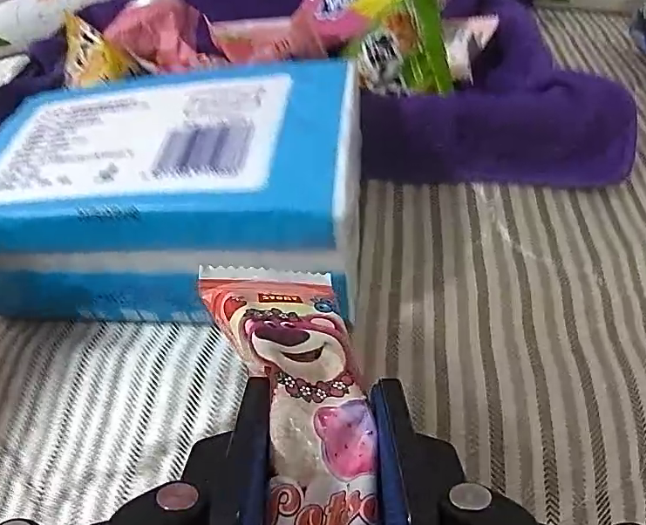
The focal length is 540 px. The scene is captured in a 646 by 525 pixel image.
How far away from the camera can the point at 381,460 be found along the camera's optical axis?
95 mm

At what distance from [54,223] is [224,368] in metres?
0.07

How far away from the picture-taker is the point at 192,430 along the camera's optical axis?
163 millimetres

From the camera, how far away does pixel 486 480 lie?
0.14 metres

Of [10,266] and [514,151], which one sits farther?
[514,151]

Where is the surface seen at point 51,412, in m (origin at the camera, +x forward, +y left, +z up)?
(0.171, 0.098, -0.054)

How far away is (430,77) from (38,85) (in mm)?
255

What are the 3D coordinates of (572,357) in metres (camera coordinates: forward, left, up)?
(0.166, -0.084, -0.032)

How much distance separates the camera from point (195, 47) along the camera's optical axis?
0.31 m

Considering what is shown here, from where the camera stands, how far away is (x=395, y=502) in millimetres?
80

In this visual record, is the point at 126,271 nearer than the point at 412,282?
Yes

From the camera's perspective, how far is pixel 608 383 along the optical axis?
0.16 metres

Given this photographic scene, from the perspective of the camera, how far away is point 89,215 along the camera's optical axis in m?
0.16

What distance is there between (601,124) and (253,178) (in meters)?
0.16

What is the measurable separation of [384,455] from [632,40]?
15.08 inches

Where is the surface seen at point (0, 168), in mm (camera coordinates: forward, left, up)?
(178, 124, 36)

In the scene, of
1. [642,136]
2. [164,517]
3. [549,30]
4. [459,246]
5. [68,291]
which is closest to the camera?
[164,517]

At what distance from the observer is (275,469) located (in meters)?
0.10

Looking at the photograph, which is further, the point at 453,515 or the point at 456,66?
the point at 456,66

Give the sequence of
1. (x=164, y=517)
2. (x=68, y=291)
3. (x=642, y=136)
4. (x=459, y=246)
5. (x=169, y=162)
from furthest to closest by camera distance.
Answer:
(x=642, y=136) > (x=459, y=246) > (x=68, y=291) > (x=169, y=162) > (x=164, y=517)

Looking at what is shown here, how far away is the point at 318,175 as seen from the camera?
153 millimetres

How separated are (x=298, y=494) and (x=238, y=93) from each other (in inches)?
5.58

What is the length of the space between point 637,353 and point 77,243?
0.20 metres
